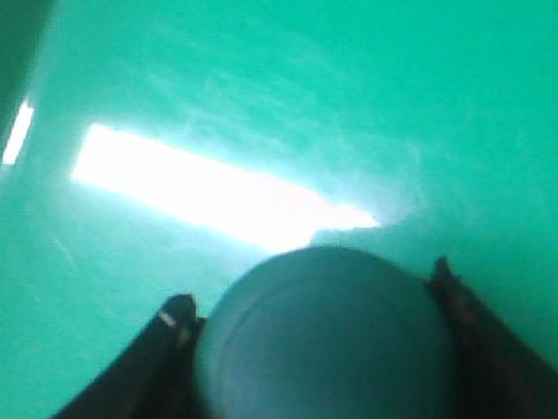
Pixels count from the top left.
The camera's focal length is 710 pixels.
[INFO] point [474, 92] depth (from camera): 7 in
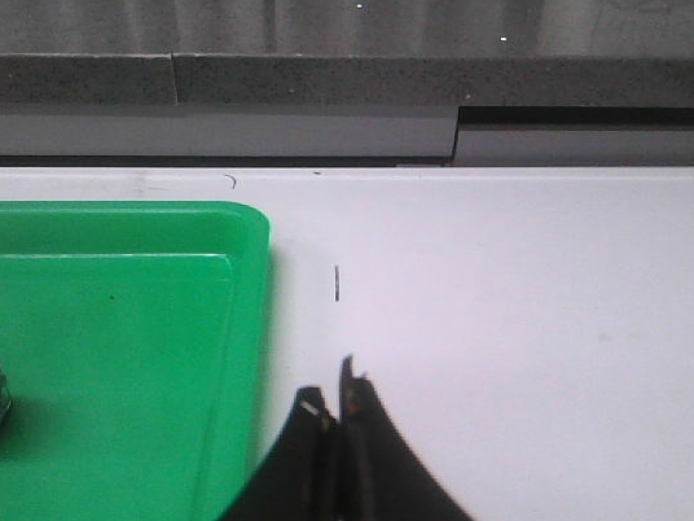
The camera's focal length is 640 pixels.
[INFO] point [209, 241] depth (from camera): 16 in
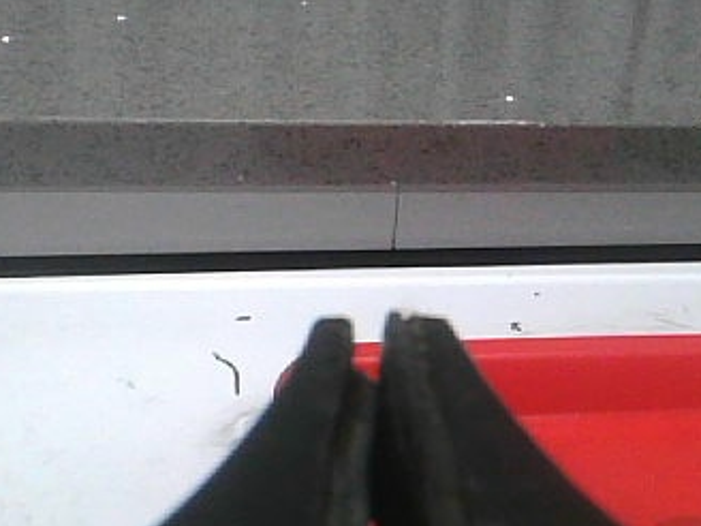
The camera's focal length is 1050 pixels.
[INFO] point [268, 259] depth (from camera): 25 in
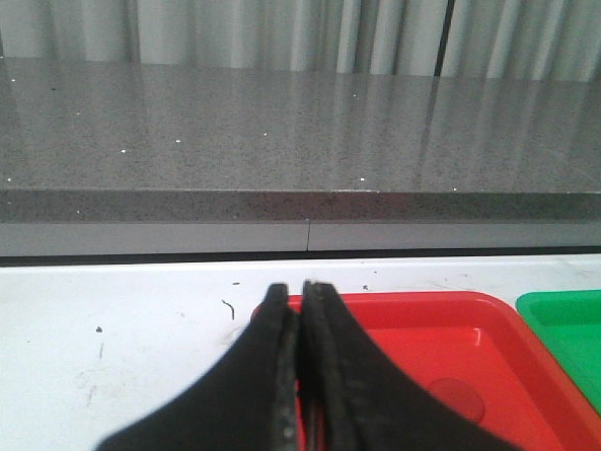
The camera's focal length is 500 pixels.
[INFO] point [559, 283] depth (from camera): 24 in
